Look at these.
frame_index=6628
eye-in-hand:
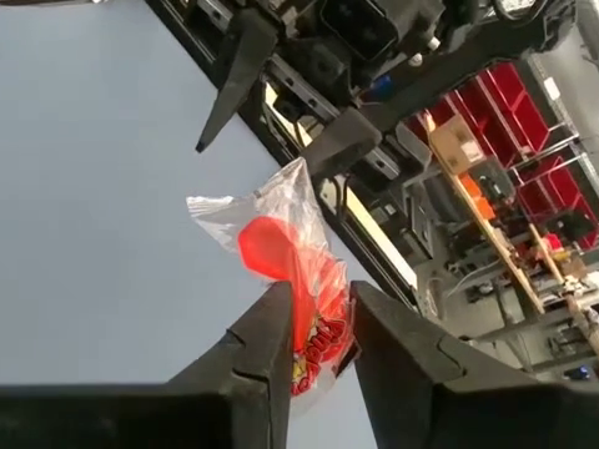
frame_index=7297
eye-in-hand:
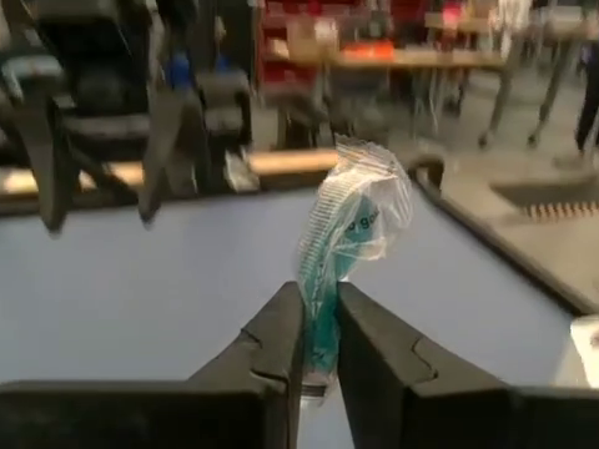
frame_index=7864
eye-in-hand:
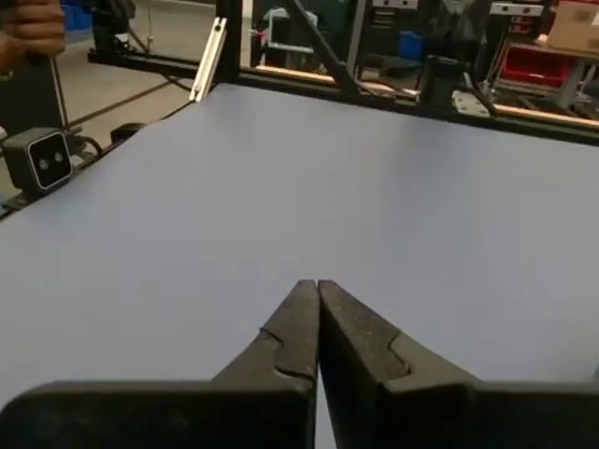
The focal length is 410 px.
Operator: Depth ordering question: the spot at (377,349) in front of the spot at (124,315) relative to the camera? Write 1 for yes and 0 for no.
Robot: 1
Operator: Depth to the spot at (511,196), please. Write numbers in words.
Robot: eighteen inches
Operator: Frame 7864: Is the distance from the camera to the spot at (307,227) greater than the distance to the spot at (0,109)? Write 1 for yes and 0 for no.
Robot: 0
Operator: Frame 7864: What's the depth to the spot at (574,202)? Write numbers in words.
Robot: eighteen inches
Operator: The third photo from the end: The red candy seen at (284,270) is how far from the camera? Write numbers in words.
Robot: five inches
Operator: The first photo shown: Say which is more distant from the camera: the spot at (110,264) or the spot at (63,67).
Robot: the spot at (63,67)
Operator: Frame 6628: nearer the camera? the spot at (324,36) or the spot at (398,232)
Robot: the spot at (324,36)
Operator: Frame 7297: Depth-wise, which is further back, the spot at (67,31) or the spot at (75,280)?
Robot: the spot at (75,280)
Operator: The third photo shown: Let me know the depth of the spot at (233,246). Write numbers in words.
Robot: thirteen inches
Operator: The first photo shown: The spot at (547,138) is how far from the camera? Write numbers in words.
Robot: one hundred sixty-one inches
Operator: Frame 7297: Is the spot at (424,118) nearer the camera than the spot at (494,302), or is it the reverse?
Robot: the spot at (494,302)
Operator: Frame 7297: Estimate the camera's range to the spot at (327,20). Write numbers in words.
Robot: one hundred seven inches
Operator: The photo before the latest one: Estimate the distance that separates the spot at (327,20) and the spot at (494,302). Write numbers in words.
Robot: one hundred five inches
